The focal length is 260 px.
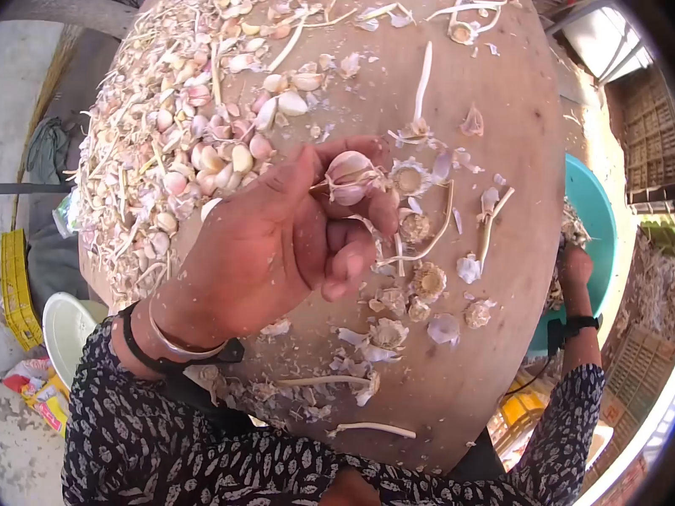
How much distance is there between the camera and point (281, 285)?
0.152m

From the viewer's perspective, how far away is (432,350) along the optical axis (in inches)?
7.55

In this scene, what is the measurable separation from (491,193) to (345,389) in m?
0.210

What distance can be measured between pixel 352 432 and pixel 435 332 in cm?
14.2

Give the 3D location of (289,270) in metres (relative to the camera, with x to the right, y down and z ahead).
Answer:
(-0.029, 0.010, 0.155)

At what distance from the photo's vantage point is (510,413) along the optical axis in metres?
0.316

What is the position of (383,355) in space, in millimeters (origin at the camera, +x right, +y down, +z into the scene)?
(39, 83, 198)

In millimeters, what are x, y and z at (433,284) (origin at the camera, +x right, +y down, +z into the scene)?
(72, 23, 182)

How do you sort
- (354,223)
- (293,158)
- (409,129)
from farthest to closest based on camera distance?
1. (409,129)
2. (354,223)
3. (293,158)

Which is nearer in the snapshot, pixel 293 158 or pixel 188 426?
pixel 293 158

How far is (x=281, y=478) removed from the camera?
146 mm

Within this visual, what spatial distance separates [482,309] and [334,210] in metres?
0.134

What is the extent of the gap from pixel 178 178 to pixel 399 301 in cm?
24.8

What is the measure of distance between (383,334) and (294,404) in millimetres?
128

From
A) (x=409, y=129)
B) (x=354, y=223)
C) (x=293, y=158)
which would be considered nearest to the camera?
(x=293, y=158)

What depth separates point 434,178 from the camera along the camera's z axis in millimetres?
178

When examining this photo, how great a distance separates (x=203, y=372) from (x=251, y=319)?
17.9cm

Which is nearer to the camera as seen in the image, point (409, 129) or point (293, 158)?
point (293, 158)

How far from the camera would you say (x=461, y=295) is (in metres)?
0.183

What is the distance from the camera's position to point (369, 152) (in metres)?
0.133

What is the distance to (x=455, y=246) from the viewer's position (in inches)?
7.13

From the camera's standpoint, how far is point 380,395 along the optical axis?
209 mm

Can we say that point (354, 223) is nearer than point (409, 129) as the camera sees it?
Yes
